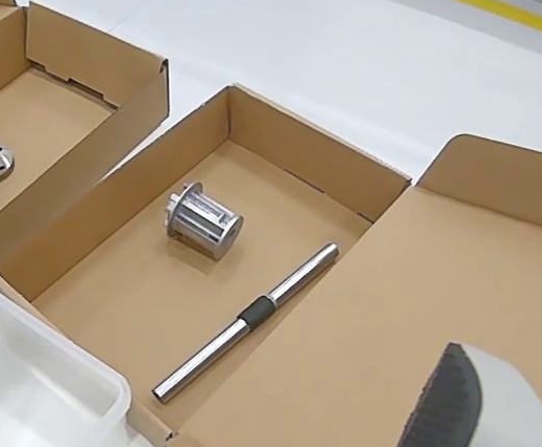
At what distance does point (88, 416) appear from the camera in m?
0.380

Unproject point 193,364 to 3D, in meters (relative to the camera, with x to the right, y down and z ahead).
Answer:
(-0.065, 0.122, 0.412)

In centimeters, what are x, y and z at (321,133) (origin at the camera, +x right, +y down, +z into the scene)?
(4.8, -8.1, 52.1)

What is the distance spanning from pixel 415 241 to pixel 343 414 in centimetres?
16.3

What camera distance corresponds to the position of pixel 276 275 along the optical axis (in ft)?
1.597

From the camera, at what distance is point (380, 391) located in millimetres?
337

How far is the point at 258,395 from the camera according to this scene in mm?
335

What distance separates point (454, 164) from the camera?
445mm

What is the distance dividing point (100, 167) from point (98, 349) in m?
0.210

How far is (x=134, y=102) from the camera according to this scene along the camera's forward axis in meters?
0.548

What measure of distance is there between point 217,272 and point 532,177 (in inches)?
10.72

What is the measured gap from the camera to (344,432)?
31.9 centimetres

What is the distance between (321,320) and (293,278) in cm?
10.0

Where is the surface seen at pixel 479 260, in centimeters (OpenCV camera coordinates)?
(16.1, 3.2, 41.0)

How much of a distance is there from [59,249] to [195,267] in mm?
131

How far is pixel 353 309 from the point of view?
15.12 inches

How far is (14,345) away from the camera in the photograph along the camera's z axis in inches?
15.77
